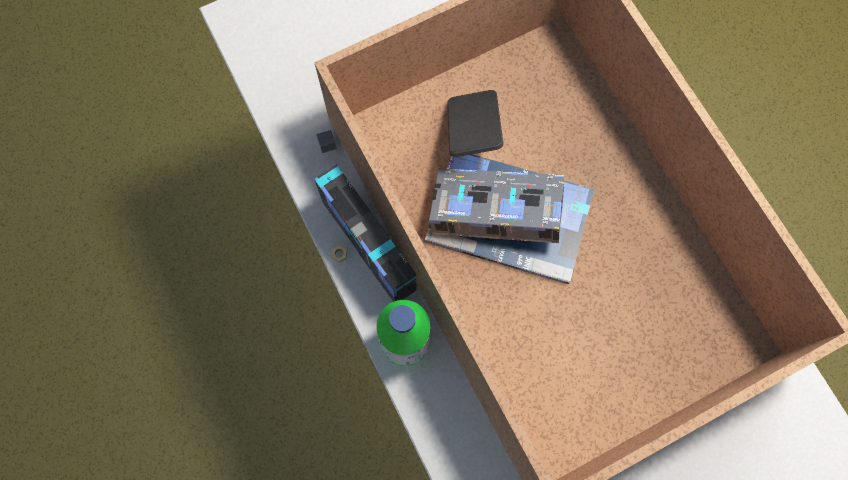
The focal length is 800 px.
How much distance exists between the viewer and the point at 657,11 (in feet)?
7.334

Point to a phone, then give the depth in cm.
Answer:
[474, 123], 110.0 cm

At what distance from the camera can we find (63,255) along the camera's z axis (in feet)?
6.672

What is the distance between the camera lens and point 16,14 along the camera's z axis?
222.6cm

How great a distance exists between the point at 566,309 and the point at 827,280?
1.246m

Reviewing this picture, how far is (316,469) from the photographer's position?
189.1 centimetres

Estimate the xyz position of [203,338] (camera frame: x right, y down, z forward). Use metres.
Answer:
(-0.544, 0.243, 1.976)

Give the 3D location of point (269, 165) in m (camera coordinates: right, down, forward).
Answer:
(-0.405, -0.196, 2.104)

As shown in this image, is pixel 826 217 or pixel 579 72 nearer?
pixel 579 72

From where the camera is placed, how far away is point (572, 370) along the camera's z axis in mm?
1066

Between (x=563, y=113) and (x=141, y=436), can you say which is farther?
(x=141, y=436)

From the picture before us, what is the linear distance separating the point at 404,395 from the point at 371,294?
0.144 m

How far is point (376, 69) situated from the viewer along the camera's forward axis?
3.534 ft

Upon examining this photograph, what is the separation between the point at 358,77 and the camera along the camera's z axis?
42.23 inches

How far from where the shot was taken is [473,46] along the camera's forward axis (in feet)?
3.800

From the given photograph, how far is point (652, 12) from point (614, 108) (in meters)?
1.205

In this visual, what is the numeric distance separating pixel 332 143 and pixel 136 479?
1.160m

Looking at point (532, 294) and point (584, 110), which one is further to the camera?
point (584, 110)
